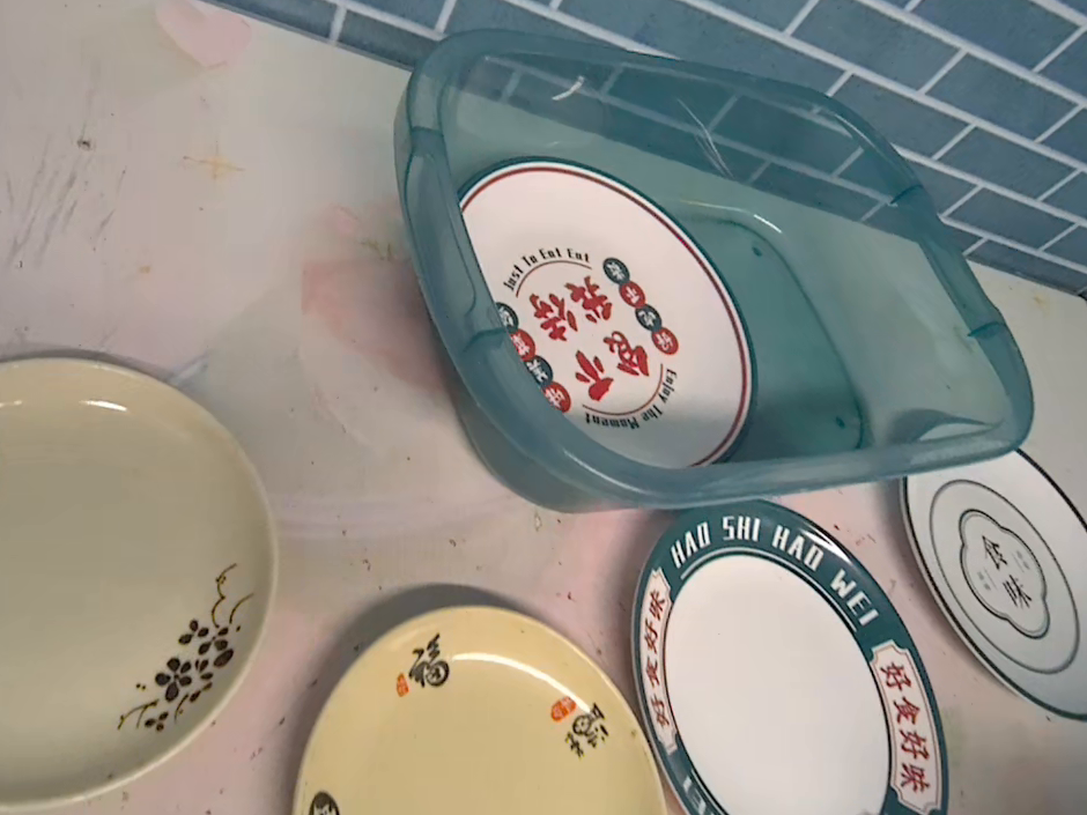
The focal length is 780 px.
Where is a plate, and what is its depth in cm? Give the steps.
Position in the image: (31, 550)
Edges: (28, 358), (28, 807)
Size in the image = 807 − 358 = 449 px
Physical size ≈ 14.9 cm
Distance from the camera = focal length × physical size ÷ size in the image = 780 × 14.9 ÷ 449 = 25.9 cm
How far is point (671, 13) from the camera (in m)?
0.507
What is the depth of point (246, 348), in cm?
36.0
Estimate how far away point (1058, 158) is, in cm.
62.9
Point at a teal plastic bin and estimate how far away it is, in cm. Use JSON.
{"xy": [879, 382], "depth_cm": 53.0}
